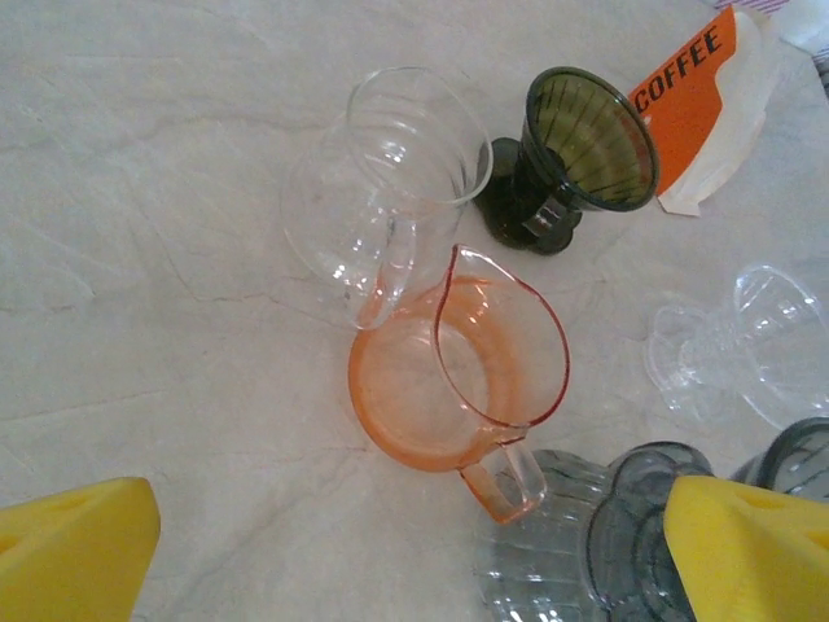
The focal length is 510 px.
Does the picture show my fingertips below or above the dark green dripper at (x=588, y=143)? below
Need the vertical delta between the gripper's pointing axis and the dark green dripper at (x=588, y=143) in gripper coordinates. up 22mm
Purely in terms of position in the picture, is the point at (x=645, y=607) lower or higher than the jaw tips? lower
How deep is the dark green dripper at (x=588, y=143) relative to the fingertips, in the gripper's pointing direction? roughly 314mm
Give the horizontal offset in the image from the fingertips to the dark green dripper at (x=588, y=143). right 131mm
